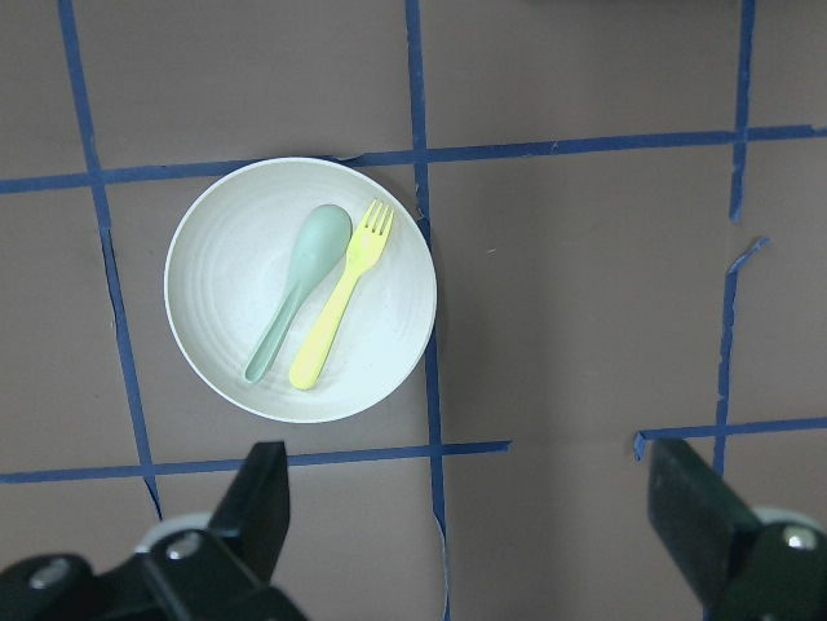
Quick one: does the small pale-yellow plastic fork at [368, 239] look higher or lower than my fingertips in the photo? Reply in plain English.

In the photo, the small pale-yellow plastic fork at [368, 239] appears higher than the fingertips.

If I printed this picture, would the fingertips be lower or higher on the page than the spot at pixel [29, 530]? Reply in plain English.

The fingertips are higher in the picture.

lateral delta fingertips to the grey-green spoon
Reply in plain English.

The horizontal offset in the image from the tool tip to the grey-green spoon is 96 millimetres to the left.

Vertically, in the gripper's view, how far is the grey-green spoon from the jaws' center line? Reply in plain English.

The up/down move of the end effector in its own frame that lines it up with the grey-green spoon is 24 millimetres up.

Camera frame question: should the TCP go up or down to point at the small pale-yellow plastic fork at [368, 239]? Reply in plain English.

For the fingers to point right at the small pale-yellow plastic fork, the wrist-cam view says move up.

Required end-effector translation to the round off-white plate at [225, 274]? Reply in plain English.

For the jaws to reach the round off-white plate, they need to travel 170 millimetres to the left, 1 millimetre up and 307 millimetres forward.

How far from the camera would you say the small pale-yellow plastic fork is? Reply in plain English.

The distance from the camera to the small pale-yellow plastic fork is 453 millimetres.

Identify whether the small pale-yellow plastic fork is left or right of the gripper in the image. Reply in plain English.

Measured against the claw, the small pale-yellow plastic fork lies left.

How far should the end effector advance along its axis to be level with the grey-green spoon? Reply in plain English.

Along the gripper's pointing direction, the grey-green spoon lies ahead of the fingertips by 299 millimetres.

